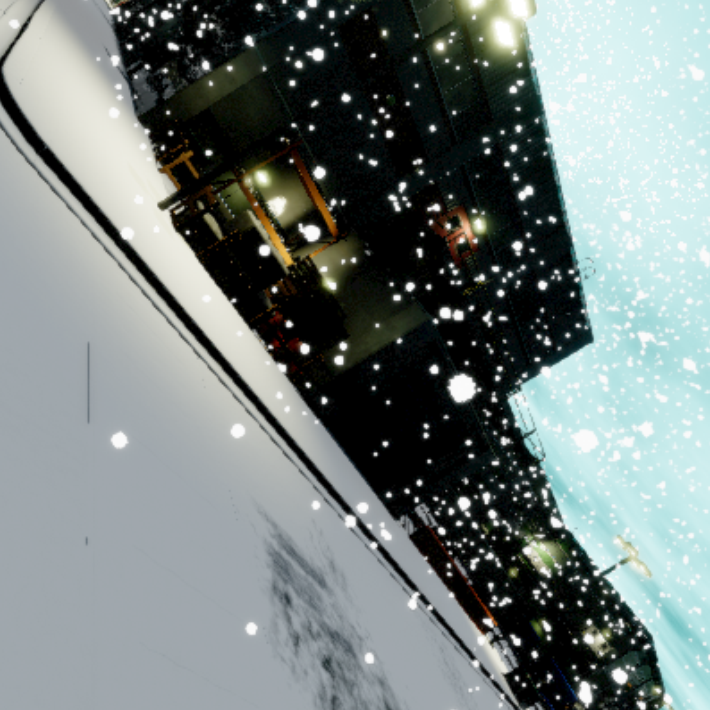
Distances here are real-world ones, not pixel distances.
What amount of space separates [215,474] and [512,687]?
29957 millimetres

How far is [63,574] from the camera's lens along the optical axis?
154 inches

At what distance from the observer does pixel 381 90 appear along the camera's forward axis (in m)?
21.8

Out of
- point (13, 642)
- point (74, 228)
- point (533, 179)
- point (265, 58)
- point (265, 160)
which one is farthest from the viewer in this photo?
point (533, 179)

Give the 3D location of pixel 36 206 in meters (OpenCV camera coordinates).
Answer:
(-4.04, -1.89, 6.76)

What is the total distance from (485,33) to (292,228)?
36.1 feet

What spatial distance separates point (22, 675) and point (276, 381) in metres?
12.4

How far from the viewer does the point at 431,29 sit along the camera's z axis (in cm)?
2116

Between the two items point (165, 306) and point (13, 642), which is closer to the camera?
point (13, 642)

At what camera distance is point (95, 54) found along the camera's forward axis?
1792 cm

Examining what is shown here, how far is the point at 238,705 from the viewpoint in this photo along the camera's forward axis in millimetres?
5301

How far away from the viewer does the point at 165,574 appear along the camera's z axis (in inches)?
206

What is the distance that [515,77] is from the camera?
23.7 meters

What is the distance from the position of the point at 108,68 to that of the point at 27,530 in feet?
66.4

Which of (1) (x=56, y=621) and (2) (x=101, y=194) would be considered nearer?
(1) (x=56, y=621)

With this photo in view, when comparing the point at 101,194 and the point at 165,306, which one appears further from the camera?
the point at 165,306

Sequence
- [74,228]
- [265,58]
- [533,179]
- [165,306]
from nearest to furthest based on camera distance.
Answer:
[74,228] < [165,306] < [265,58] < [533,179]

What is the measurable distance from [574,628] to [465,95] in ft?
242

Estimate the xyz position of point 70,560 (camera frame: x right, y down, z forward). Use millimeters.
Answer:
(-2007, 1418, 4059)

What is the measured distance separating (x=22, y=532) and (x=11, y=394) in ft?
3.79

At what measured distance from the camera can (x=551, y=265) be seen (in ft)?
103

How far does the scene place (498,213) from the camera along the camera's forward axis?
91.7ft

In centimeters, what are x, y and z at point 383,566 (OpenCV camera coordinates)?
(72, 581, 1713)
